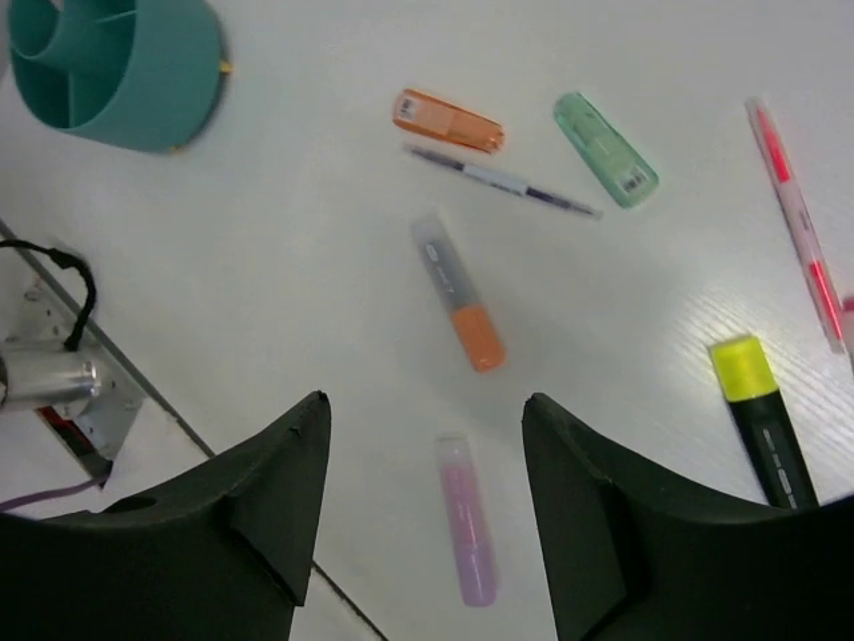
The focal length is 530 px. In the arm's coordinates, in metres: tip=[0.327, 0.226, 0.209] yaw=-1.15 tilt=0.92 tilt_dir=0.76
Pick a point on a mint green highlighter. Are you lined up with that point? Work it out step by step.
Mint green highlighter: at (618, 166)
Spot straight below the gripper: (561, 355)
Gap right in the picture: about 0.039 m
Gap up in the picture: about 0.118 m
Picture right, in the arm's axes = (cos(yaw), sin(yaw)) = (cos(-1.15), sin(-1.15)) = (0.408, -0.913)
Picture up, in the arm's axes = (-sin(yaw), cos(yaw)) = (0.913, 0.408)
Move = gap right * picture right + gap up * picture up = 0.039 * (0.408, -0.913) + 0.118 * (0.913, 0.408) = (0.124, 0.013) m
Goal = tip + move = (0.327, 0.226) + (0.124, 0.013) = (0.451, 0.239) m
Length of the move = sqrt(0.124^2 + 0.013^2) = 0.125 m
Lined up (within 0.02 m)? 0.125 >= 0.02, so no
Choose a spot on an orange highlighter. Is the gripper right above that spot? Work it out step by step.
Orange highlighter: at (475, 330)
Spot straight below the gripper: (561, 355)
Gap right in the picture: about -0.055 m
Gap up in the picture: about 0.017 m
Picture right, in the arm's axes = (cos(yaw), sin(yaw)) = (cos(-1.15), sin(-1.15)) = (0.408, -0.913)
Picture up, in the arm's axes = (-sin(yaw), cos(yaw)) = (0.913, 0.408)
Move = gap right * picture right + gap up * picture up = -0.055 * (0.408, -0.913) + 0.017 * (0.913, 0.408) = (-0.007, 0.057) m
Goal = tip + move = (0.327, 0.226) + (-0.007, 0.057) = (0.320, 0.283) m
Length of the move = sqrt((-0.007)^2 + 0.057^2) = 0.057 m
Lined up (within 0.02 m)? 0.057 >= 0.02, so no
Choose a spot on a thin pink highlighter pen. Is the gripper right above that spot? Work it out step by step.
Thin pink highlighter pen: at (473, 548)
Spot straight below the gripper: (561, 355)
Gap right in the picture: about -0.059 m
Gap up in the picture: about -0.138 m
Picture right, in the arm's axes = (cos(yaw), sin(yaw)) = (cos(-1.15), sin(-1.15)) = (0.408, -0.913)
Picture up, in the arm's axes = (-sin(yaw), cos(yaw)) = (0.913, 0.408)
Move = gap right * picture right + gap up * picture up = -0.059 * (0.408, -0.913) + (-0.138) * (0.913, 0.408) = (-0.150, -0.002) m
Goal = tip + move = (0.327, 0.226) + (-0.150, -0.002) = (0.177, 0.224) m
Length of the move = sqrt((-0.150)^2 + (-0.002)^2) = 0.150 m
Lined up (within 0.02 m)? 0.150 >= 0.02, so no
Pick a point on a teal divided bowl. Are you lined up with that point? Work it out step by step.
Teal divided bowl: at (114, 72)
Spot straight below the gripper: (561, 355)
Gap right in the picture: about -0.328 m
Gap up in the picture: about 0.217 m
Picture right, in the arm's axes = (cos(yaw), sin(yaw)) = (cos(-1.15), sin(-1.15)) = (0.408, -0.913)
Picture up, in the arm's axes = (-sin(yaw), cos(yaw)) = (0.913, 0.408)
Move = gap right * picture right + gap up * picture up = -0.328 * (0.408, -0.913) + 0.217 * (0.913, 0.408) = (0.064, 0.388) m
Goal = tip + move = (0.327, 0.226) + (0.064, 0.388) = (0.391, 0.614) m
Length of the move = sqrt(0.064^2 + 0.388^2) = 0.393 m
Lined up (within 0.02 m)? 0.393 >= 0.02, so no
